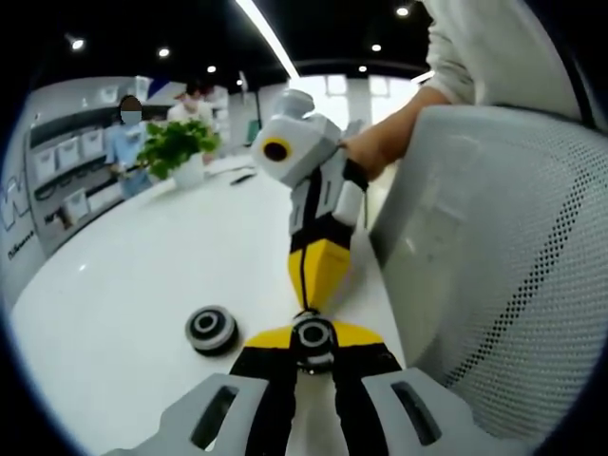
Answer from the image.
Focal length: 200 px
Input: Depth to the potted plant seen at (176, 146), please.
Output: 22.4 in from the camera.
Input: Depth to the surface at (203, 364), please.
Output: 4.4 in from the camera.
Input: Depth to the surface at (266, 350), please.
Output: 3.1 in from the camera.
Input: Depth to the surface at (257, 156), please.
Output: 7.0 in from the camera.
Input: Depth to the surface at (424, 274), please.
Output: 6.6 in from the camera.
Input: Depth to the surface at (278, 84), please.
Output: 162.7 in from the camera.
